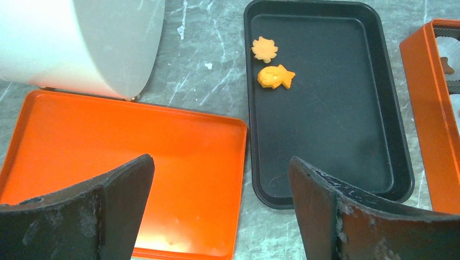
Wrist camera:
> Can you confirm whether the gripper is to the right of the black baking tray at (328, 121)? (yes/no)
No
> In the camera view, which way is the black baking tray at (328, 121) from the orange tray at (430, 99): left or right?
Left
